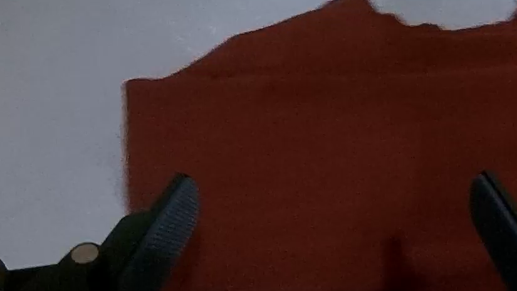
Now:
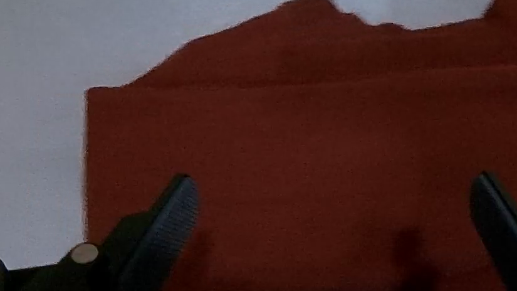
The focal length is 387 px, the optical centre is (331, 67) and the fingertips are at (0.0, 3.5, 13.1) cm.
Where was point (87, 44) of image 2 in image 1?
[122, 37]
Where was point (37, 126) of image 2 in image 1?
[70, 118]
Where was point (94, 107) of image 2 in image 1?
[134, 98]
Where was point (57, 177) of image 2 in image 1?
[93, 168]
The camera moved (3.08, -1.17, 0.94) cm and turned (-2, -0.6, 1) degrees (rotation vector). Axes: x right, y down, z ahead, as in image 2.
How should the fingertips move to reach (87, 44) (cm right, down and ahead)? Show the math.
Match in image 1: (122, 37)
Lens distortion: too large to triangulate
Depth by eye ≈ 28.1 cm
Right of the camera ≈ -20.7 cm
Down from the camera ≈ -2.0 cm
From the fingertips = (right, down, depth) - fingertips = (-20.7, -2.0, 28.1) - (0.0, 3.5, 13.1) = (-20.7, -5.5, 15.0) cm
Between the fingers? no
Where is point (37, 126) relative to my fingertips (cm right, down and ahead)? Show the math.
Match in image 1: (70, 118)
Lens distortion: too large to triangulate
Depth by eye ≈ 23.3 cm
Right of the camera ≈ -22.8 cm
Down from the camera ≈ 4.6 cm
From the fingertips = (right, down, depth) - fingertips = (-22.8, 4.6, 23.3) - (0.0, 3.5, 13.1) = (-22.8, 1.1, 10.2) cm
Between the fingers? no
